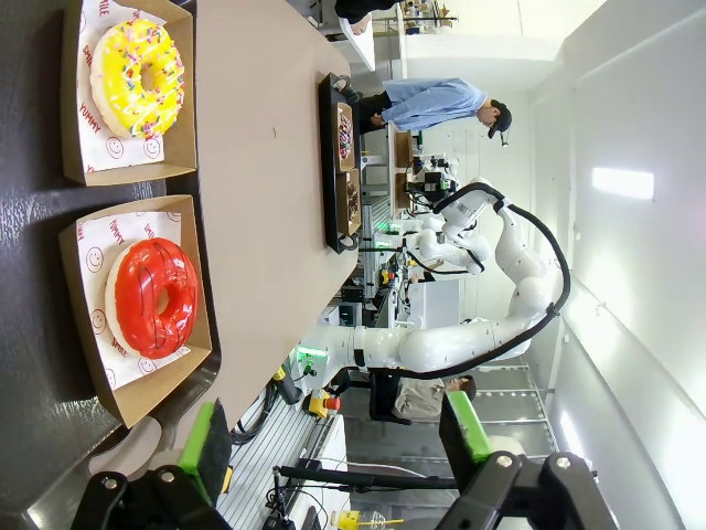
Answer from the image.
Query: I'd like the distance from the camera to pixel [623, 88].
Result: About 95.3 inches from the camera.
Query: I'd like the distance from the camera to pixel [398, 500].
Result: About 118.7 inches from the camera.
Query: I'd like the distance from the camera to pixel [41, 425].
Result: About 7.5 inches from the camera.
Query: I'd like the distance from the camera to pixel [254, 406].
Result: About 32.8 inches from the camera.
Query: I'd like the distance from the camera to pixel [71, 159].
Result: About 7.8 inches from the camera.
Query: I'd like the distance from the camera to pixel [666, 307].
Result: About 79.2 inches from the camera.
